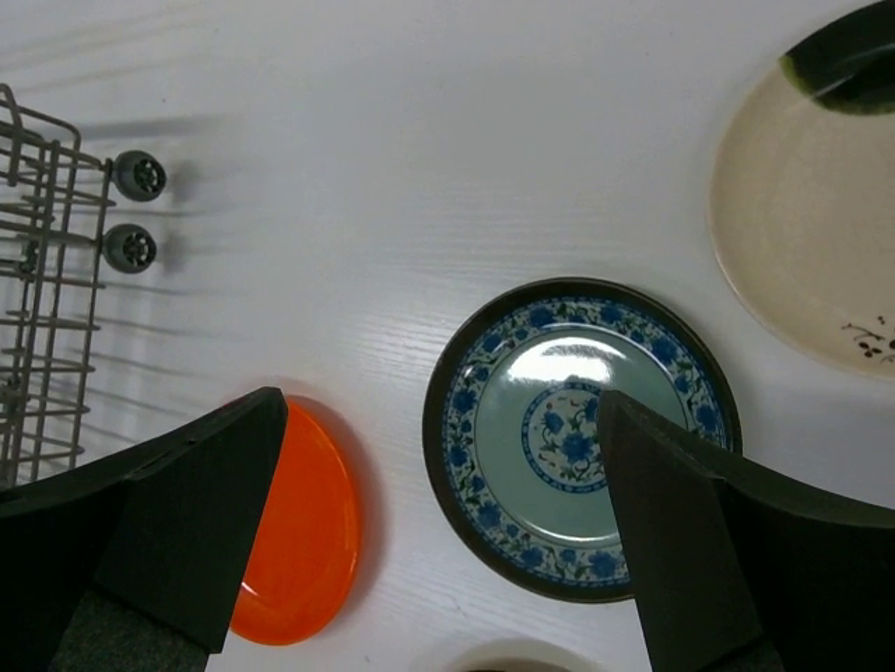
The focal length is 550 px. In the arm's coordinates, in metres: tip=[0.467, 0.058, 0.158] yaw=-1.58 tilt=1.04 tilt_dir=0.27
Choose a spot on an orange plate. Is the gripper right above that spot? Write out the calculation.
Orange plate: at (302, 563)
Where the gripper would land: (570, 398)
Error right in the picture: about -0.167 m
Error up in the picture: about -0.102 m
Picture right, in the arm's axes = (cos(yaw), sin(yaw)) = (cos(-1.58), sin(-1.58)) = (-0.009, -1.000)
Picture up, in the arm's axes = (-sin(yaw), cos(yaw)) = (1.000, -0.009)
Move = error right * picture right + error up * picture up = -0.167 * (-0.009, -1.000) + (-0.102) * (1.000, -0.009) = (-0.100, 0.168) m
Target = tip + move = (0.467, 0.058) + (-0.100, 0.168) = (0.367, 0.226) m
Length of the move = sqrt((-0.100)^2 + 0.168^2) = 0.196 m
Lined up (within 0.02 m)? 0.196 >= 0.02, so no
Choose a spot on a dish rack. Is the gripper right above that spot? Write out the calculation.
Dish rack: at (53, 185)
Where the gripper would land: (570, 398)
Error right in the picture: about -0.299 m
Error up in the picture: about 0.129 m
Picture right, in the arm's axes = (cos(yaw), sin(yaw)) = (cos(-1.58), sin(-1.58)) = (-0.009, -1.000)
Picture up, in the arm's axes = (-sin(yaw), cos(yaw)) = (1.000, -0.009)
Move = error right * picture right + error up * picture up = -0.299 * (-0.009, -1.000) + 0.129 * (1.000, -0.009) = (0.132, 0.298) m
Target = tip + move = (0.467, 0.058) + (0.132, 0.298) = (0.599, 0.356) m
Length of the move = sqrt(0.132^2 + 0.298^2) = 0.326 m
Lined up (within 0.02 m)? 0.326 >= 0.02, so no
